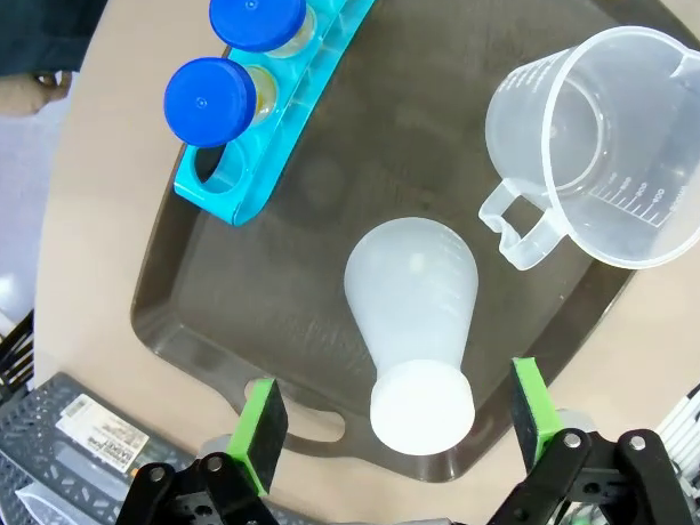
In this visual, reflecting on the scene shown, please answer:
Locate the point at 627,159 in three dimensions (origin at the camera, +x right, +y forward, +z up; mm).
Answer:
(162, 199, 61)

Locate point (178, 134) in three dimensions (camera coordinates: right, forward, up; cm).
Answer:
(-6.4, 14.1, 4.8)

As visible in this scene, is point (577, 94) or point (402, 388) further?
point (577, 94)

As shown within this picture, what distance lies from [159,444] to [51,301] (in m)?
0.173

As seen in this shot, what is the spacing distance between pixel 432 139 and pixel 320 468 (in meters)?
0.297

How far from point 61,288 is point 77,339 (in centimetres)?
5.3

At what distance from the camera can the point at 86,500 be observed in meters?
0.248

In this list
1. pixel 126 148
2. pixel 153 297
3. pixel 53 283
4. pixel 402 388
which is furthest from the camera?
pixel 53 283

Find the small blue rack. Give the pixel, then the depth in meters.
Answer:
(280,105), 0.187 meters

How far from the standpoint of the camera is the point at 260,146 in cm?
19.5

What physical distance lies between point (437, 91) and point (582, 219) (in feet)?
0.376

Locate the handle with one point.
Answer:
[516, 224]

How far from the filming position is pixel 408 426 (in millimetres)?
138

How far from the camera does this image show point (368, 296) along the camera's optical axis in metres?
0.208

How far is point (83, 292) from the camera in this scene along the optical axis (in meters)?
0.312

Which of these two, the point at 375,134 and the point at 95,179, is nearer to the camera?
the point at 375,134

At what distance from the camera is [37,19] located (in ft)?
0.778

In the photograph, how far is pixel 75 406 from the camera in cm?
32.4

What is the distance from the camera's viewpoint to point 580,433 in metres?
0.088
